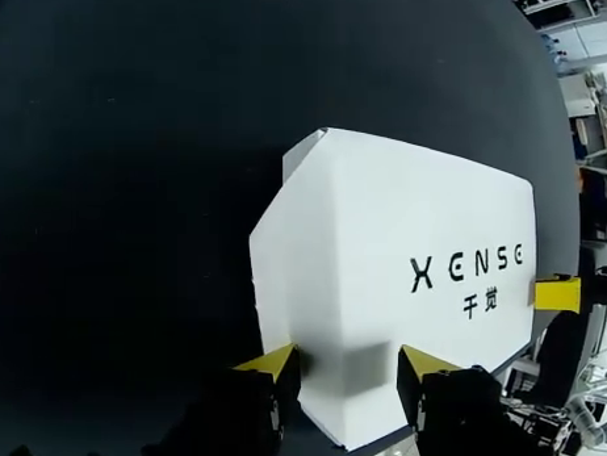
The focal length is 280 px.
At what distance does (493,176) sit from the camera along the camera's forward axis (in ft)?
0.471

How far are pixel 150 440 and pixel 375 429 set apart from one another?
0.395ft

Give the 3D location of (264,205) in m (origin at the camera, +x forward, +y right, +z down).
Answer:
(0.131, -0.019, -0.011)

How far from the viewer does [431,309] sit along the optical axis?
118 millimetres

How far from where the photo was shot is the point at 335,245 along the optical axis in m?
0.095

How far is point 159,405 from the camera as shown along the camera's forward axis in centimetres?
10.5

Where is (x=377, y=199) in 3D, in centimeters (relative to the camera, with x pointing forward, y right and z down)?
(10.4, 2.8, -1.1)

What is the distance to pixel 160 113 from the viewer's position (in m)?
0.111

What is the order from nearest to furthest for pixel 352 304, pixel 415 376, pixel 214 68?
1. pixel 415 376
2. pixel 352 304
3. pixel 214 68

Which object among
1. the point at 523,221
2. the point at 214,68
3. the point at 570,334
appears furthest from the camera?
the point at 570,334

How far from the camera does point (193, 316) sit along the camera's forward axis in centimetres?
11.7

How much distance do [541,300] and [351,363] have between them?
211 mm

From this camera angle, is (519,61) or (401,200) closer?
(401,200)

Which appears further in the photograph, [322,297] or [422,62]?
[422,62]

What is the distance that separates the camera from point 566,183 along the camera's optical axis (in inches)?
13.37

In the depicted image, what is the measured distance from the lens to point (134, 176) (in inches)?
4.23

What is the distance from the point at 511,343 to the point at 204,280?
0.748 ft

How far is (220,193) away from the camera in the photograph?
0.123 m

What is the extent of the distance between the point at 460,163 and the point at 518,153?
202 mm

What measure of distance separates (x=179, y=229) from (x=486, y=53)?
1.162 feet

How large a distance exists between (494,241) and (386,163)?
0.327 feet

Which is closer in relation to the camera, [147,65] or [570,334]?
[147,65]

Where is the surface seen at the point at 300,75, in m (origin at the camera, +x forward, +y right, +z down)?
(0.139, -0.005, -0.085)
